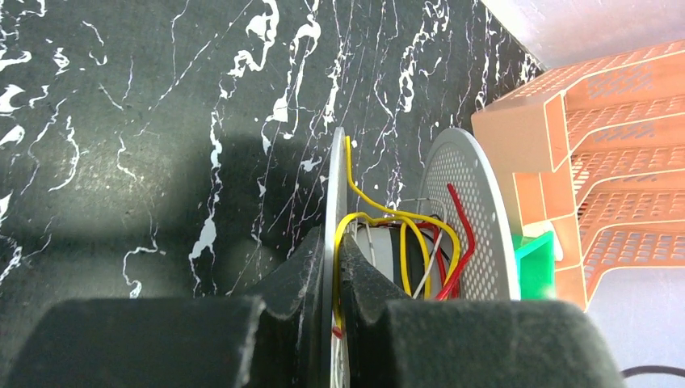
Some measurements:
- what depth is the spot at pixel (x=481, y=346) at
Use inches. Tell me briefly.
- The spot at pixel (x=481, y=346) is at a depth of 1.2 inches.
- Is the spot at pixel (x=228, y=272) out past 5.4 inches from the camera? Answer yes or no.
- yes
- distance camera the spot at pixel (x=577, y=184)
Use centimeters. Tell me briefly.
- In this image, the depth of the spot at pixel (x=577, y=184) is roughly 53.8 centimeters.
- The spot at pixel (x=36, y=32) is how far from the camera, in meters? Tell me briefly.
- The z-distance from the camera to the spot at pixel (x=36, y=32) is 0.174 meters.
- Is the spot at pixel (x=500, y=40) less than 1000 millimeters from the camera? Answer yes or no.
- yes
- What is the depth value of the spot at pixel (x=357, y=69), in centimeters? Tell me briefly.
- The spot at pixel (x=357, y=69) is at a depth of 32.0 centimeters.
